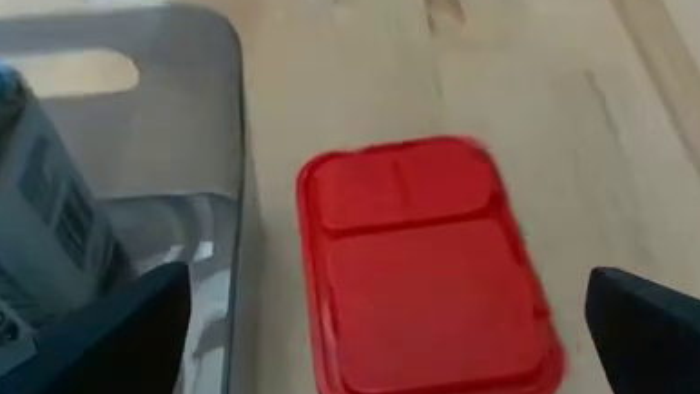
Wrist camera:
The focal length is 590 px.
the packet near (425,295) left-right relation to gripper ... right
